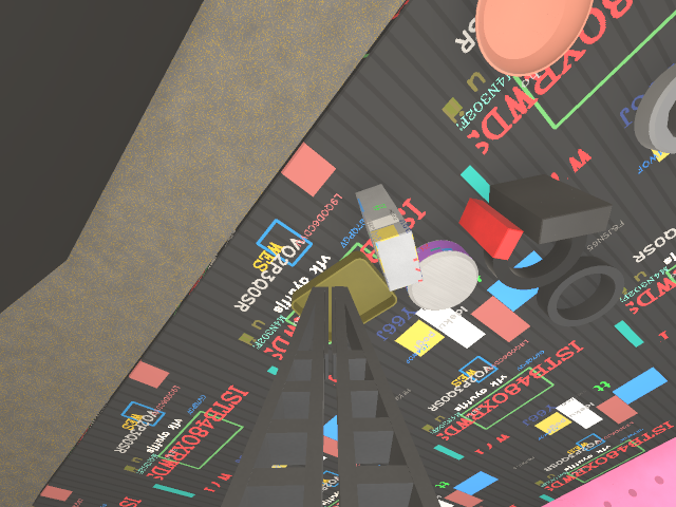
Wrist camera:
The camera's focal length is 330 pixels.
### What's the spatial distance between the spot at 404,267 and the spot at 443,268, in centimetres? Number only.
12.4

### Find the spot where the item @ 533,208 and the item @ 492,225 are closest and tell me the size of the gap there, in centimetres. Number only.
0.7

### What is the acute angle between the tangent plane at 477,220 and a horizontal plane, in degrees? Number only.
90

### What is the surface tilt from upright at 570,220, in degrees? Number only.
89

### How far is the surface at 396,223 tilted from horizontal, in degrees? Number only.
90

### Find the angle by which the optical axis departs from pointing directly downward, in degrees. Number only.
30

